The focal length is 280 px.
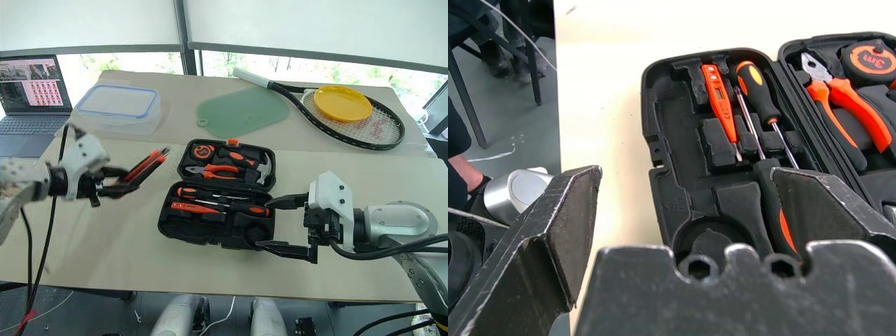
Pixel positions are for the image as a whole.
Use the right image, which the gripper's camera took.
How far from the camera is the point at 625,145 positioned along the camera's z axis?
0.278m

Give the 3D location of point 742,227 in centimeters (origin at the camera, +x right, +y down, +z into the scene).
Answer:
(5.3, 4.5, 20.2)

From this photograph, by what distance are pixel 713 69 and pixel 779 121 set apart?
9.2cm

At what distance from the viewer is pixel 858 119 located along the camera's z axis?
25.5 cm

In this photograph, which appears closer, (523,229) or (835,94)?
(523,229)

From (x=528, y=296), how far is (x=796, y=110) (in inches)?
10.07

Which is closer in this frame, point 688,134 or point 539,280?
point 539,280

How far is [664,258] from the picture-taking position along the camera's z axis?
0.049m

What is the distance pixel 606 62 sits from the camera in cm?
35.2

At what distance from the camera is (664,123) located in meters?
0.279

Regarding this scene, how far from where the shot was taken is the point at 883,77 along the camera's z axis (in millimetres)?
273

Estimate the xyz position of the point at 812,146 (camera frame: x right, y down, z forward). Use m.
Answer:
(0.120, -0.016, 0.234)

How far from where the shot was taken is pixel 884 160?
232mm

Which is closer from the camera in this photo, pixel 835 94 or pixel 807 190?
pixel 807 190

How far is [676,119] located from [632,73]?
9.9cm

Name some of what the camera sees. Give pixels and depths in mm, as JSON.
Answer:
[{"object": "slim red tester", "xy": [718, 99], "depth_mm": 272}]

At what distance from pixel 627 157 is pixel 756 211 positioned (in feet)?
0.425

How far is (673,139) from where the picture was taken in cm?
26.9
